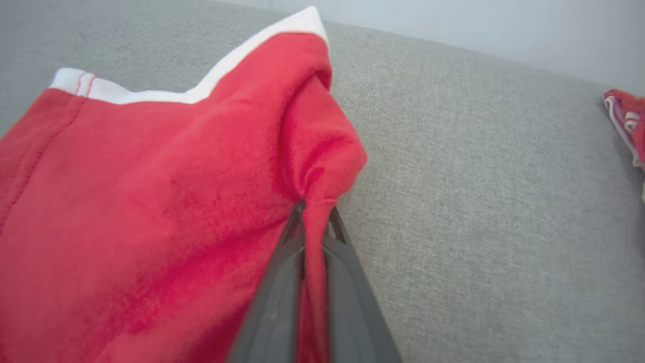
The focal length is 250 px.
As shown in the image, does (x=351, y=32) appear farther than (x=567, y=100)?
Yes

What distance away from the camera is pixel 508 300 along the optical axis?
124 millimetres

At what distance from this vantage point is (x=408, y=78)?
0.666 feet

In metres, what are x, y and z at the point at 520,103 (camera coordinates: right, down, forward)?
(0.157, -0.078, 0.191)

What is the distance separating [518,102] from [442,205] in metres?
0.13

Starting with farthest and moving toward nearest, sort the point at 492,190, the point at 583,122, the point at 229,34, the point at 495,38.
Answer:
the point at 495,38, the point at 229,34, the point at 583,122, the point at 492,190

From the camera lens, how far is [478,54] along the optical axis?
0.745 ft

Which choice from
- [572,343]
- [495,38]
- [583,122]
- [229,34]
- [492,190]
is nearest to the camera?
[572,343]

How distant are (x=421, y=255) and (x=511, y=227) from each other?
2.29 inches

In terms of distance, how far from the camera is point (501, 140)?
0.17 metres

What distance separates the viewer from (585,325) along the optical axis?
4.65 inches

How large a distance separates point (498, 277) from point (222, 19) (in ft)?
1.08

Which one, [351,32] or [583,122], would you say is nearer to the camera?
[583,122]

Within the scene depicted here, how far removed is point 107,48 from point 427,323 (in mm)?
349

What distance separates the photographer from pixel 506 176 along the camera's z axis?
156 millimetres

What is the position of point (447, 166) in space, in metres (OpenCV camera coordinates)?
(0.081, -0.023, 0.159)

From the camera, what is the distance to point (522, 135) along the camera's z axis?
0.17 meters

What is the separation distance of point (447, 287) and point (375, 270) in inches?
1.49

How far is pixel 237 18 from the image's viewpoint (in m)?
0.26

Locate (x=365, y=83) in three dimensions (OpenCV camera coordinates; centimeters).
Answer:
(3.4, -9.5, 19.9)

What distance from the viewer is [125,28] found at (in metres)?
0.25

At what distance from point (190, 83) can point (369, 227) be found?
18.1 centimetres

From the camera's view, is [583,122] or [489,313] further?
[583,122]
